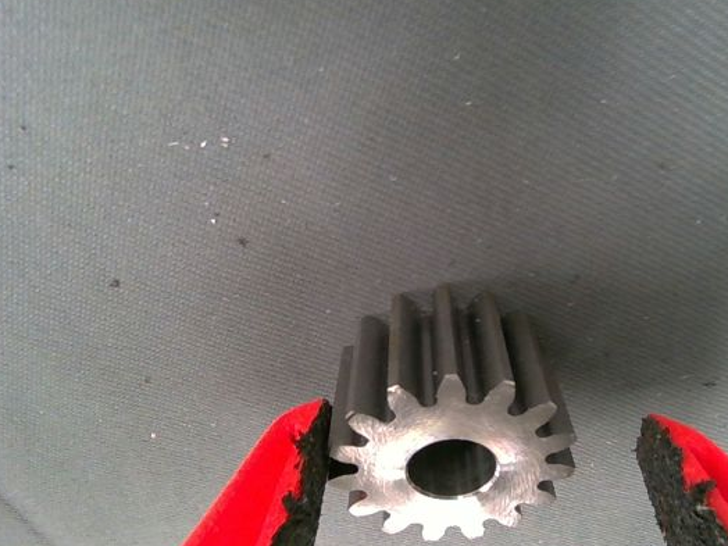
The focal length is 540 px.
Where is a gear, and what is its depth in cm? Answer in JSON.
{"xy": [450, 434], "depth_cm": 8.4}
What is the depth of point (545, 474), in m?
0.090
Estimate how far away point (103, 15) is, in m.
0.071
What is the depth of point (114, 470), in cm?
12.1
